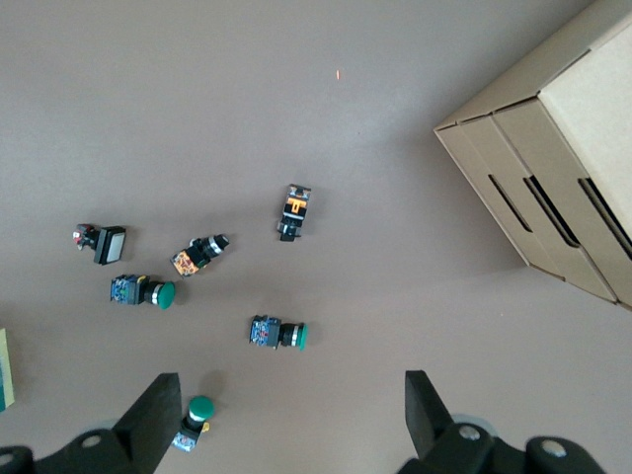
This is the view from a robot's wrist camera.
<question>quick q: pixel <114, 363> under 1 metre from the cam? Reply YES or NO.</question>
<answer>YES</answer>
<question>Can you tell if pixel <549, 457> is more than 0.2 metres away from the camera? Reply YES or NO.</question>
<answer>NO</answer>
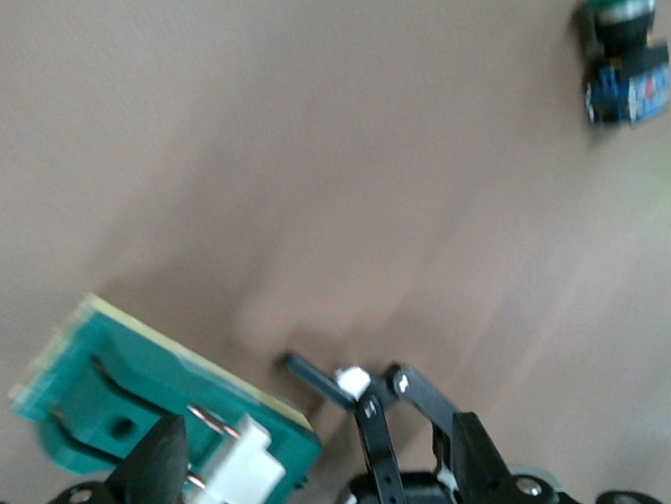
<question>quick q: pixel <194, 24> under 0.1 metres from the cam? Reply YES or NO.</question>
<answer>NO</answer>
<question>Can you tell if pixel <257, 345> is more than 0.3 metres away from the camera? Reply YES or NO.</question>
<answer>NO</answer>
